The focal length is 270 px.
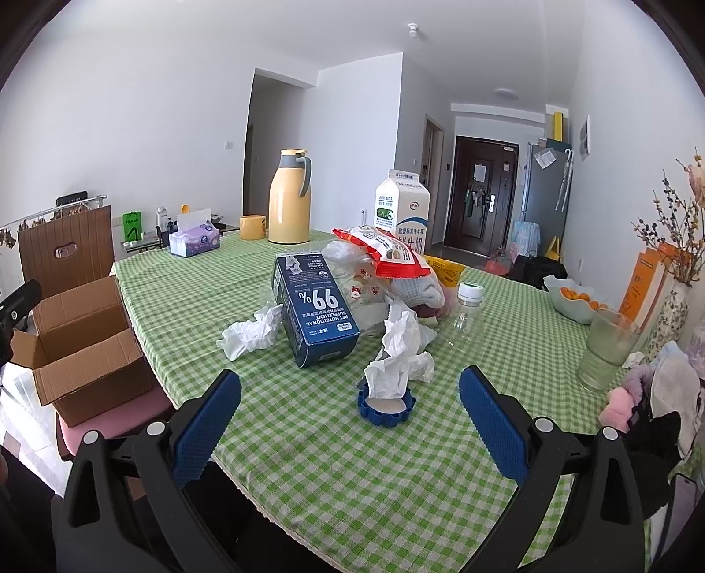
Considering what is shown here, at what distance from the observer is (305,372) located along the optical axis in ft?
0.959

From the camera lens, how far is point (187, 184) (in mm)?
2272

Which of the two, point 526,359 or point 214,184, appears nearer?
point 526,359

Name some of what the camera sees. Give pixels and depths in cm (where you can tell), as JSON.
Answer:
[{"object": "navy carton", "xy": [315, 308], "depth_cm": 29.1}, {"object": "green-checked cloth-covered worktop", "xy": [308, 440], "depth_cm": 20.6}, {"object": "open brown cardboard box", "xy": [83, 347]}, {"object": "pink-cushioned chair", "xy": [118, 422]}]

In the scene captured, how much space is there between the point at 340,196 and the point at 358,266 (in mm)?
3220

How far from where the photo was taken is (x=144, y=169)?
1824 millimetres

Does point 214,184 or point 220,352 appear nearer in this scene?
point 220,352

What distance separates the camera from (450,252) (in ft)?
14.486

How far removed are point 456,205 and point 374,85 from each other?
8.962 ft

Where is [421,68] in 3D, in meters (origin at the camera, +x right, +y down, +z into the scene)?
(0.936, -2.966, 2.608)

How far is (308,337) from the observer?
0.872 feet

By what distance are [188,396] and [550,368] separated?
47.1 centimetres

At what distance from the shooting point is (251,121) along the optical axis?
3834mm

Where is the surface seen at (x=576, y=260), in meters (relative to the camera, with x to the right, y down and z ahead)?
(1.715, -0.244, 1.526)

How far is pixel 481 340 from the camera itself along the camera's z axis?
0.383 m

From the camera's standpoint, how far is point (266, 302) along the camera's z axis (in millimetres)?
449

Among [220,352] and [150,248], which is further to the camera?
[150,248]

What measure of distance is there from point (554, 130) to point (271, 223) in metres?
3.401
